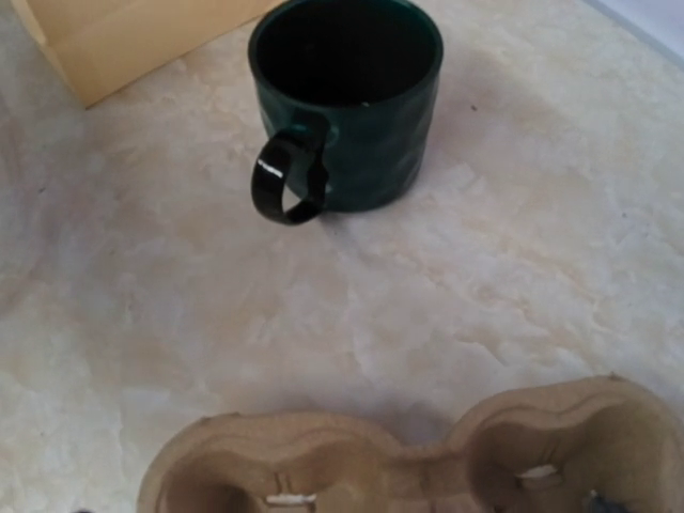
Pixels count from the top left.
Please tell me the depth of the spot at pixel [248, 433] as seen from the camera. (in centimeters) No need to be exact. approx. 20 cm
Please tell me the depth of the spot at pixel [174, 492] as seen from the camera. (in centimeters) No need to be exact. approx. 19 cm
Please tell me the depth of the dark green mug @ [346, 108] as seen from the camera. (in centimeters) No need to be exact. approx. 22 cm
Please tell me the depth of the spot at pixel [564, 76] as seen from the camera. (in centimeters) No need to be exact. approx. 34 cm
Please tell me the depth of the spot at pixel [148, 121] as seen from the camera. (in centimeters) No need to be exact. approx. 33 cm
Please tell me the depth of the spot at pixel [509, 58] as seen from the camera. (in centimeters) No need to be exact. approx. 35 cm
